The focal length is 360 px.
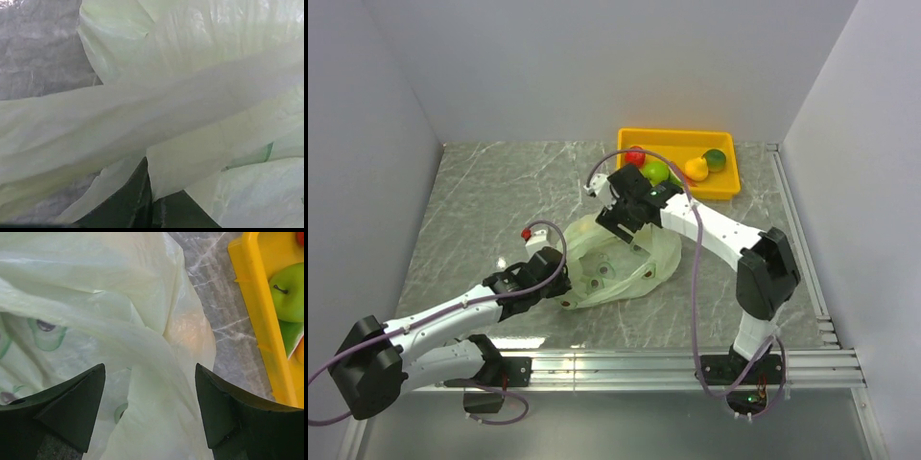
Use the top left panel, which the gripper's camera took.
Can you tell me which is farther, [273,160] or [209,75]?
[273,160]

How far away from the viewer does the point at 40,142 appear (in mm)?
164

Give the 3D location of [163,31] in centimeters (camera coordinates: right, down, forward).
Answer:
(0.5, -3.6, 15.9)

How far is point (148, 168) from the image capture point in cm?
12.8

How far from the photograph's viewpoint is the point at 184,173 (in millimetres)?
127

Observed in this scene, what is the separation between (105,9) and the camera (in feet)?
0.601

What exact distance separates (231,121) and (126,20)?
3.04 inches

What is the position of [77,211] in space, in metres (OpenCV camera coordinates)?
(-0.040, 0.053, 0.194)

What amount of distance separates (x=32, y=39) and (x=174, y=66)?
0.254 feet

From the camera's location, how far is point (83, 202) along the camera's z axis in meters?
0.194

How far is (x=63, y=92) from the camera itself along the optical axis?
0.609 ft

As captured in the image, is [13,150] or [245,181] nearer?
[13,150]

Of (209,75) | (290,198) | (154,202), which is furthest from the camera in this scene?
(290,198)

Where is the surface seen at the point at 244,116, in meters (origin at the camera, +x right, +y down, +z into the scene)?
(0.039, 0.001, 0.148)

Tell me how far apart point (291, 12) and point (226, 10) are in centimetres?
2.7

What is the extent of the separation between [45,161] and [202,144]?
0.072 meters

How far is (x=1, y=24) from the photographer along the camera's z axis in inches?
7.00

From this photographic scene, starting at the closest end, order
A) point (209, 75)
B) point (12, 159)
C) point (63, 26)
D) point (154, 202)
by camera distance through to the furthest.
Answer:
point (154, 202) → point (209, 75) → point (12, 159) → point (63, 26)

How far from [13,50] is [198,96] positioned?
0.099m

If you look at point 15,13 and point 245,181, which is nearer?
point 15,13

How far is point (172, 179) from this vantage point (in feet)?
0.387

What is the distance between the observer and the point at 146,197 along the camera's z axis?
0.331ft

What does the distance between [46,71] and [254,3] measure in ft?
0.352
